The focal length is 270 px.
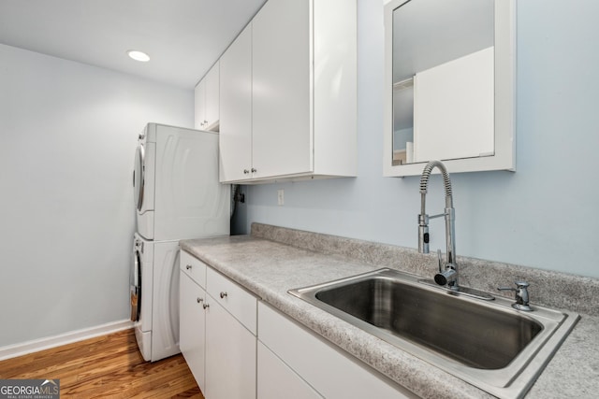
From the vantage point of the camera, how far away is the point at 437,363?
1.71 feet

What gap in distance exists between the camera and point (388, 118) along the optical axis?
121cm

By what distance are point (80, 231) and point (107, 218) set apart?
0.22 m

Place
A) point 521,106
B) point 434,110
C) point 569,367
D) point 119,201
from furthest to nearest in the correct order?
point 119,201, point 434,110, point 521,106, point 569,367

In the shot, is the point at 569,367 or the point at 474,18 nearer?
the point at 569,367

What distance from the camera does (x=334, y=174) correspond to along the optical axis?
4.40 feet

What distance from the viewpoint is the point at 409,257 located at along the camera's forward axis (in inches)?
45.5

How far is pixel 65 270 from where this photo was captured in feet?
7.66

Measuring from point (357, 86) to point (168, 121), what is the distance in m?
2.18

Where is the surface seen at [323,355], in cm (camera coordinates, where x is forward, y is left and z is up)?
(70, -6, -40)

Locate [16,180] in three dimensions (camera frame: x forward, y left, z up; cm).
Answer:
(216, 225, 15)

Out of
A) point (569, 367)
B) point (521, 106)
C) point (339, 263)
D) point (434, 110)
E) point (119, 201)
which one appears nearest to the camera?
point (569, 367)

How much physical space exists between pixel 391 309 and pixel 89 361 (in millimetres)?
2305

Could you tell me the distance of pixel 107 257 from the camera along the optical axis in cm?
251

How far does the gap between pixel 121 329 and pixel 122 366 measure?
650mm

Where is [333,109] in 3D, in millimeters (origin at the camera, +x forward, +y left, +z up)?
(1333, -168, 441)

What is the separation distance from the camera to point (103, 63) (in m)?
2.39

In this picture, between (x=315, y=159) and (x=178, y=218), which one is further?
(x=178, y=218)

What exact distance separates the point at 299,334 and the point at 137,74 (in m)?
2.86

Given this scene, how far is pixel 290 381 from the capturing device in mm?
808

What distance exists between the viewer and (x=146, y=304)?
6.48 ft

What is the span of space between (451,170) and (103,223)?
2815mm

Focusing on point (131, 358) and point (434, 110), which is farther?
point (131, 358)
